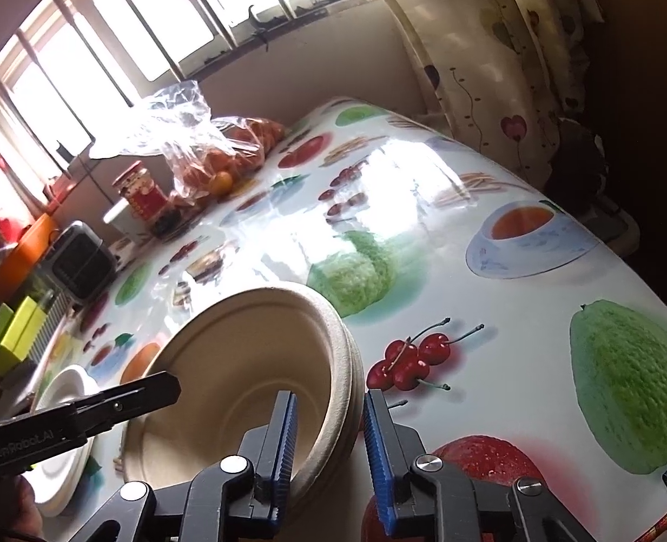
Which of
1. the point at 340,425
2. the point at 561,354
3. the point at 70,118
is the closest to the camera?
the point at 340,425

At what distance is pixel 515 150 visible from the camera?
17.17 inches

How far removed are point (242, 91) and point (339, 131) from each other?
13.07 inches

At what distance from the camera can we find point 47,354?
519 mm

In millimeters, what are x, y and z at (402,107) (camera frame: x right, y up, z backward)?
(163, 390, -713)

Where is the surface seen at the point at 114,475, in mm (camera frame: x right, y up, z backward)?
(-182, -162, -191)

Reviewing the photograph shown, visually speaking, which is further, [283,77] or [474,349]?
[283,77]

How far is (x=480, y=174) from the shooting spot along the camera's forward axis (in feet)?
0.81

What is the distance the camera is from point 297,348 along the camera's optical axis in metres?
0.16

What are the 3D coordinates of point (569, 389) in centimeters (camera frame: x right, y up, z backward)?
(10.5, -4.8, -11.4)

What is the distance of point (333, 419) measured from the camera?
0.10m

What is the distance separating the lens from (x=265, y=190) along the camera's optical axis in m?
0.44

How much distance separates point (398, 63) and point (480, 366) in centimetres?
73.1

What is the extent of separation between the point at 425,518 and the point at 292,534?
0.10 meters

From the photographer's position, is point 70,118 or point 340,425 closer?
point 340,425

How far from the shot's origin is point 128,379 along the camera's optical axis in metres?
0.27

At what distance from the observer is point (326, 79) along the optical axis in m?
0.65

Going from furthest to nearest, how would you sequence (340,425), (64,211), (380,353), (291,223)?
1. (64,211)
2. (291,223)
3. (380,353)
4. (340,425)

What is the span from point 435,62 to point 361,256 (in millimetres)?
394

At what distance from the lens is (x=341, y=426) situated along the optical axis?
9.9 centimetres

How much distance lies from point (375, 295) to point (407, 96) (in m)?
0.67

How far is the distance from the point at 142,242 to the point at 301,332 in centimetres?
54.5

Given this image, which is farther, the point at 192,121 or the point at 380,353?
the point at 192,121
